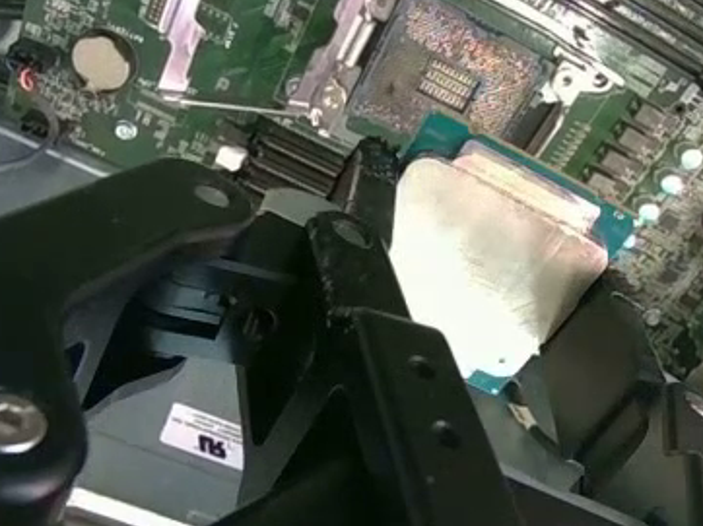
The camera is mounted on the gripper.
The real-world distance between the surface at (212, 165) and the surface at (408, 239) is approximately 0.18 m.
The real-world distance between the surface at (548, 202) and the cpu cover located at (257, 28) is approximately 0.17 m.
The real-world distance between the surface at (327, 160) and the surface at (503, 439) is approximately 0.13 m.
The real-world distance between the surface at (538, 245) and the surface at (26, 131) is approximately 0.23 m.
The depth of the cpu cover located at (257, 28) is 0.28 m.
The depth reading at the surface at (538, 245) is 0.14 m.
